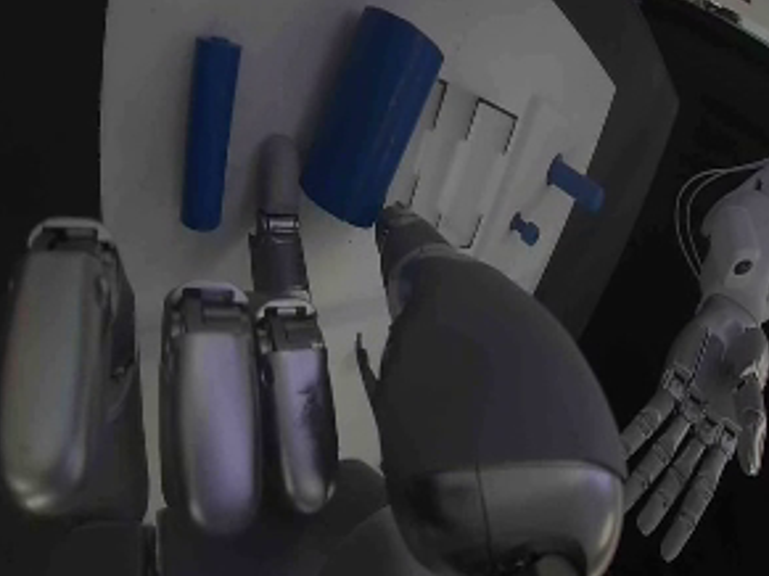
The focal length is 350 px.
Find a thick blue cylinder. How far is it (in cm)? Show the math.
Location: (368, 117)
Endpoints: (323, 98), (411, 135)
Size in the image = sqrt((411 - 323)^2 + (135 - 98)^2) = 95 px
True size: about 3.2 cm
Depth = focal length * true size / size in the image = 350 * 3.2 / 95 = 11.8 cm
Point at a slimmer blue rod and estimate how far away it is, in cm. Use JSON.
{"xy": [210, 128], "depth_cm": 10.3}
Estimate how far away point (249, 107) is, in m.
0.115
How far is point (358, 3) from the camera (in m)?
0.117
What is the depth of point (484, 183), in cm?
18.3
